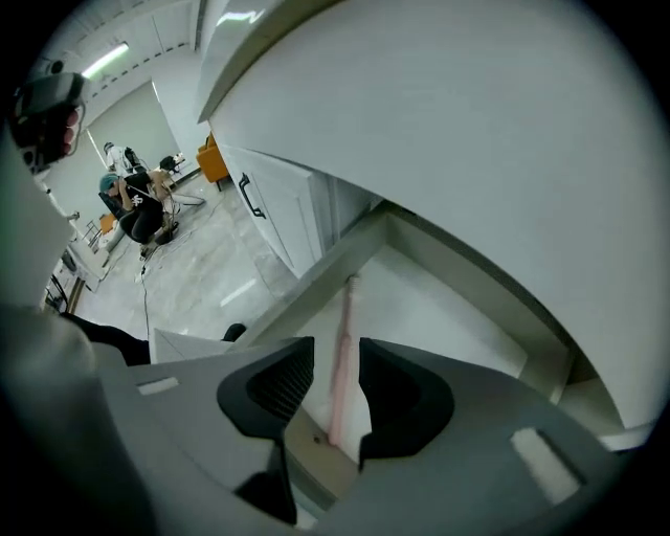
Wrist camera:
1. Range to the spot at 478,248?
51 millimeters
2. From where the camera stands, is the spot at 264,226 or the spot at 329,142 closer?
The spot at 329,142
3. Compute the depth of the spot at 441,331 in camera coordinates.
137 millimeters
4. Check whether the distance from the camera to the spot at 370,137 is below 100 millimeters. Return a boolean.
True
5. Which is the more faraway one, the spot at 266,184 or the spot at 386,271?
The spot at 266,184
